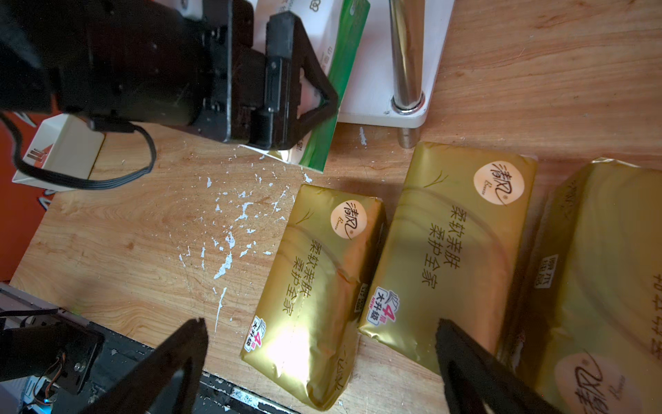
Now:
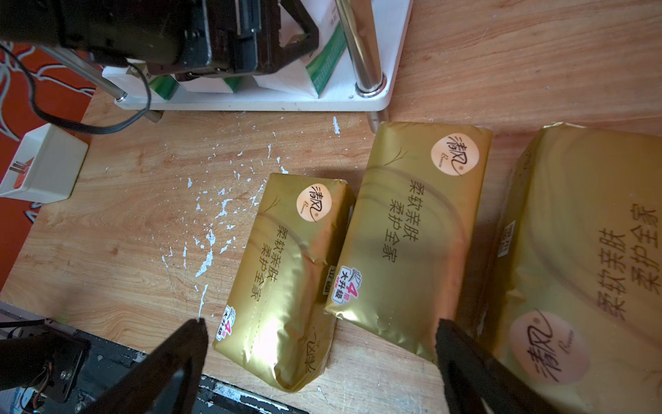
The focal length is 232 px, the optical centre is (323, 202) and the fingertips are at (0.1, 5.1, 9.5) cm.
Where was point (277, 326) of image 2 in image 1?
[310, 343]
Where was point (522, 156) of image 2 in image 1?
[563, 186]
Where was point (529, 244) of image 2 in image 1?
[576, 281]
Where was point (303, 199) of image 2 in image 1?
[338, 215]
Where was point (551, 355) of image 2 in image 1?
[601, 399]
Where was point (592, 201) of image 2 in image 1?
[646, 244]
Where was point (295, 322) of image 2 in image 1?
[328, 339]
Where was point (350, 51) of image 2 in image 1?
[394, 68]
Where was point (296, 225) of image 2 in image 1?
[330, 241]
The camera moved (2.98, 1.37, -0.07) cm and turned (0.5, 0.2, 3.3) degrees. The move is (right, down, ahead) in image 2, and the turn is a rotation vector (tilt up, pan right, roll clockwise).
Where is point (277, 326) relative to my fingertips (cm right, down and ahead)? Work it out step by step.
Same point in image 1: (310, 343)
Lens distortion: small
Corrected for the turn = (310, 343) rotated by (-0.5, -0.2, -3.3) degrees = (317, 346)
Parallax in x = 317 − 277 = 40 px
Pixels from centre = 317 − 323 = -6 px
Depth = (focal length × move right − pixels from centre × move ahead) ÷ parallax = (232 × 2.98 − (-6) × (-0.07)) ÷ 40 = (691.36 − 0.42) ÷ 40 = 690.94 ÷ 40 = 17.3 cm
Right of the camera ≈ -3.4 cm
Down from the camera ≈ 8.7 cm
Offset = (right, down, depth) − fingertips = (-3.4, 8.7, 17.3) − (0.1, 5.1, 9.5) = (-3.5, 3.6, 7.8) cm
Would the fingertips close on that exact spot? no
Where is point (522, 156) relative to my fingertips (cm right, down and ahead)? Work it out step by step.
Same point in image 1: (563, 186)
Lens distortion: small
Corrected for the turn = (563, 186) rotated by (-0.5, -0.2, -3.3) degrees = (560, 174)
Parallax in x = 560 − 522 = 38 px
Pixels from centre = 560 − 323 = 237 px
Depth = (focal length × move right − pixels from centre × move ahead) ÷ parallax = (232 × 2.98 − 237 × (-0.07)) ÷ 38 = (691.36 − (-16.59)) ÷ 38 = 707.95 ÷ 38 = 18.6 cm
Right of the camera ≈ 16.0 cm
Down from the camera ≈ -3.4 cm
Offset = (right, down, depth) − fingertips = (16.0, -3.4, 18.6) − (0.1, 5.1, 9.5) = (15.9, -8.5, 9.1) cm
Would the fingertips close on that exact spot? no
